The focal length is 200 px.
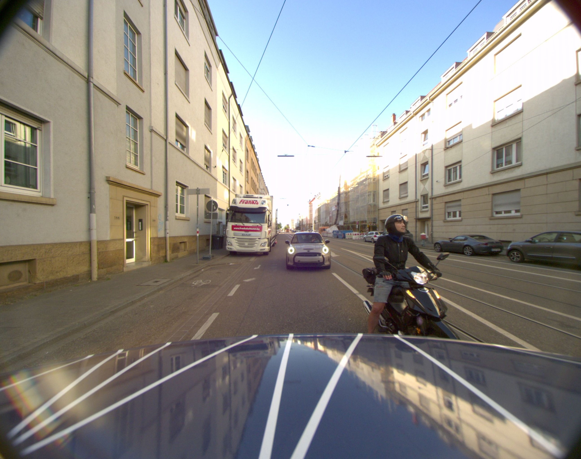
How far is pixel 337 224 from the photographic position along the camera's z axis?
55.0m

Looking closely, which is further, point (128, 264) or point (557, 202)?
point (557, 202)

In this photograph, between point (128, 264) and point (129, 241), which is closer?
point (128, 264)

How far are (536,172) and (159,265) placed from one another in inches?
815

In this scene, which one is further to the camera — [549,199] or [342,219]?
[342,219]

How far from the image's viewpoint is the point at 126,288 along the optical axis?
5.52 meters

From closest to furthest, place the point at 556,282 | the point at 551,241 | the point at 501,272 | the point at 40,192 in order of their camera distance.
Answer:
the point at 40,192 → the point at 556,282 → the point at 501,272 → the point at 551,241

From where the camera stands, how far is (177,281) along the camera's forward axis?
6327 mm

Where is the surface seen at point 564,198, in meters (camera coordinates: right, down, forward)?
(14.26, -1.76, 10.67)

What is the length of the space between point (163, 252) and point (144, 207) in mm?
2193

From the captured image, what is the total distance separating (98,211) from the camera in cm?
585

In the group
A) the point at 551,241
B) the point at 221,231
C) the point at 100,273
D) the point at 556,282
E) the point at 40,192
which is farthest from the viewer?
the point at 221,231

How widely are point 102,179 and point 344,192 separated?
40387mm

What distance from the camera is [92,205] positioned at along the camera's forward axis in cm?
561

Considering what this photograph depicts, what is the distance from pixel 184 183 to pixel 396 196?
2484 centimetres

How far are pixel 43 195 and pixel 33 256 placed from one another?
137 centimetres

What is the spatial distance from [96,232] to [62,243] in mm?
935

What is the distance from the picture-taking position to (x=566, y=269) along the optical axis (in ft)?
28.3

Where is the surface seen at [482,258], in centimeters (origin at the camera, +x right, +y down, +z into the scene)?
(1084, 154, 1157)

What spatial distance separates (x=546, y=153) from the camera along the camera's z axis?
1142 cm

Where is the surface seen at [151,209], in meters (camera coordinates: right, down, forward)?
(-5.60, -0.89, 8.13)

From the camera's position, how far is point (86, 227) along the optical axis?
540 centimetres

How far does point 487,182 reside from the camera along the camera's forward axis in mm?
14682
